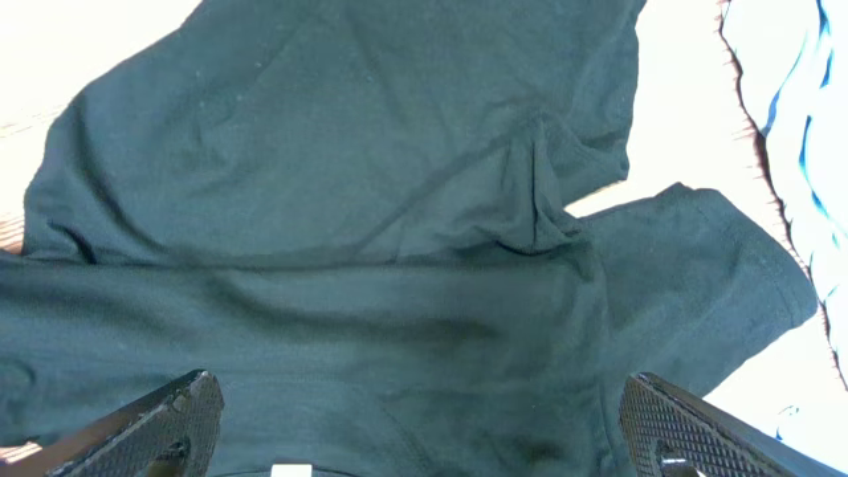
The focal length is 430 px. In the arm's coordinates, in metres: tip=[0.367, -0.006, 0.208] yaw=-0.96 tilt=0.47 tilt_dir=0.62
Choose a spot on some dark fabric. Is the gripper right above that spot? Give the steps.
Dark fabric: at (305, 236)
Going straight down, the gripper lands at: (423, 296)
Gap right in the picture ≈ -0.087 m
Gap up in the picture ≈ 0.044 m
Picture right, in the arm's axes = (cos(yaw), sin(yaw)) = (cos(-0.96), sin(-0.96)) = (0.574, -0.819)
Picture up, in the arm's axes = (-sin(yaw), cos(yaw)) = (0.819, 0.574)
Move = gap right · picture right + gap up · picture up = -0.087 · (0.574, -0.819) + 0.044 · (0.819, 0.574) = (-0.014, 0.097) m
Target = tip + move = (0.367, -0.006) + (-0.014, 0.097) = (0.353, 0.091) m
Distance to move = √((-0.014)² + 0.097²) = 0.098 m
Lined up (within 0.02 m)? 0.098 ≥ 0.02, so no
